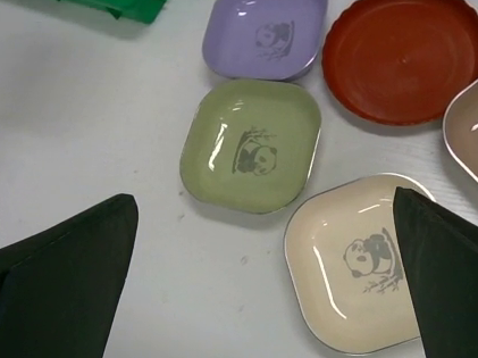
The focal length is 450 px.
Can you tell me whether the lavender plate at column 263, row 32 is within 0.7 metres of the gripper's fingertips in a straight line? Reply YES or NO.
YES
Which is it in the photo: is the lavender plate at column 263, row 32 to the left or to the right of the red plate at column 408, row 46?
Left
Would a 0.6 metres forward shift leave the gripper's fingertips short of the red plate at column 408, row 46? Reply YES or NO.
NO
